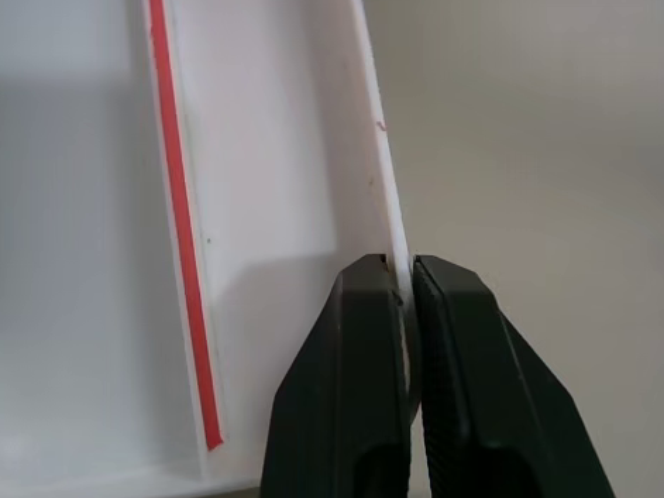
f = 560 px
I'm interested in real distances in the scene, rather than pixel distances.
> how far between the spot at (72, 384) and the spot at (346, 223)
That's roughly 2.6 inches.
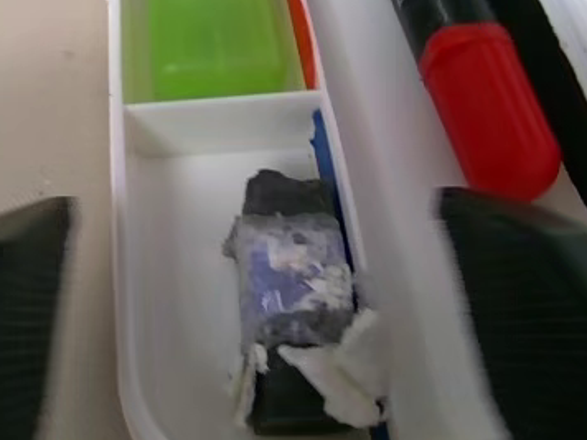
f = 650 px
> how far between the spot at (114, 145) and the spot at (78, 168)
That's roughly 0.5 inches.
